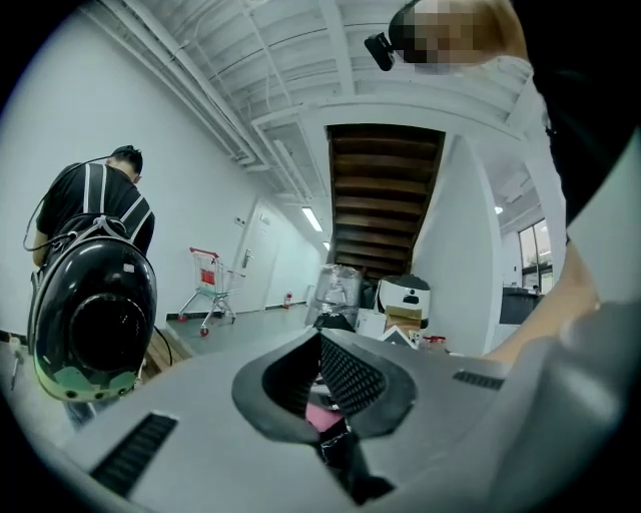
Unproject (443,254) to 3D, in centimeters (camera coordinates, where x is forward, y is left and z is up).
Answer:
(138.1, -133.0, 0.1)

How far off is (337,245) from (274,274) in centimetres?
159.7

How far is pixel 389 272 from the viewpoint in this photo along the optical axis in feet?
8.43

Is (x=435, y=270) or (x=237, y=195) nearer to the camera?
(x=435, y=270)

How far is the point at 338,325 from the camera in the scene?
1.20m

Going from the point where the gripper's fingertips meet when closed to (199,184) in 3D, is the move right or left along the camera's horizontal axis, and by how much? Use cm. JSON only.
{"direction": "left", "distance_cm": 143.5}

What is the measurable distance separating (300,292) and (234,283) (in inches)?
111.65

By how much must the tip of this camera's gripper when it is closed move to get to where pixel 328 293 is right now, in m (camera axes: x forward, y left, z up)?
(1.498, -0.075, -0.358)

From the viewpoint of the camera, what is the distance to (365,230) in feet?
7.52

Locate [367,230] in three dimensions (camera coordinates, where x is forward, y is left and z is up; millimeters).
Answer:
(2283, -726, 376)

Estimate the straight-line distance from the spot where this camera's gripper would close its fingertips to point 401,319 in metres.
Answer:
1.31

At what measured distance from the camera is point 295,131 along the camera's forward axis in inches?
62.27

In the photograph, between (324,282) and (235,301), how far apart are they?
1637 mm

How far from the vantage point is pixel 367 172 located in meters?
1.68

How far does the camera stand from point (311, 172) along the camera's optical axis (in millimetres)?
2314

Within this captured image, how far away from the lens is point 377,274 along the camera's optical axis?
2.62 metres

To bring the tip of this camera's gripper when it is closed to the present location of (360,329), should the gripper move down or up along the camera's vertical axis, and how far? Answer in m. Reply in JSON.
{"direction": "down", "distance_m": 0.589}

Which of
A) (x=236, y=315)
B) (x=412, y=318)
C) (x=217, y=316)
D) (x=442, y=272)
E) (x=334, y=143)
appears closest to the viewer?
(x=412, y=318)

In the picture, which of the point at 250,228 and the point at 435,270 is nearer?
the point at 435,270

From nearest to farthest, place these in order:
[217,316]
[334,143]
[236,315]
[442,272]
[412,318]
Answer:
[412,318], [442,272], [334,143], [217,316], [236,315]

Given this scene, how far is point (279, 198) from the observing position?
302.0 cm

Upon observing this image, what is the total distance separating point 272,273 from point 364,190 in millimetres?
2457

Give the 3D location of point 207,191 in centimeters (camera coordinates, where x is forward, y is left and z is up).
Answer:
(154.8, 139.5, 78.6)

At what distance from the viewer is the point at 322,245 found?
4895 millimetres

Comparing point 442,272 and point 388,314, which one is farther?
point 442,272

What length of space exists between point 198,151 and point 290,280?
3449 mm

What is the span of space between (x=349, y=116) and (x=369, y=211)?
1.23 metres
